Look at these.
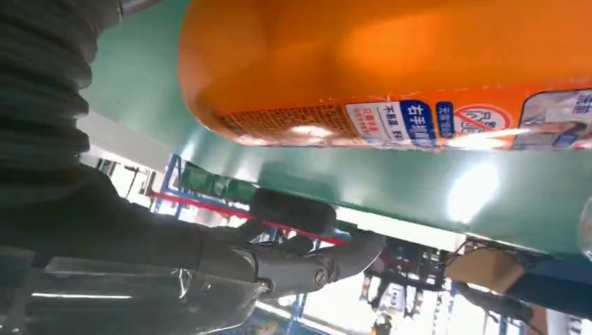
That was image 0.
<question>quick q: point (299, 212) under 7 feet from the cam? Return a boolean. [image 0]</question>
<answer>true</answer>
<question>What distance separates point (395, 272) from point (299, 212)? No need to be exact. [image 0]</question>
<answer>Estimated: 3 feet.</answer>
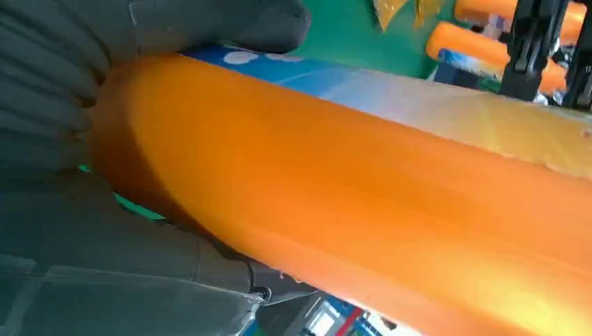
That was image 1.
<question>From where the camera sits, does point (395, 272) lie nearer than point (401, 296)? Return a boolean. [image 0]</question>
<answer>true</answer>
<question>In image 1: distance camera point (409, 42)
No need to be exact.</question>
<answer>2 feet from the camera.</answer>
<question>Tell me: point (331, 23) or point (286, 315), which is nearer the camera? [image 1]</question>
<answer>Looks like point (331, 23).</answer>
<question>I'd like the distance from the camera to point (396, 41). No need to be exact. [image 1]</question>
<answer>It's 2 feet away.</answer>
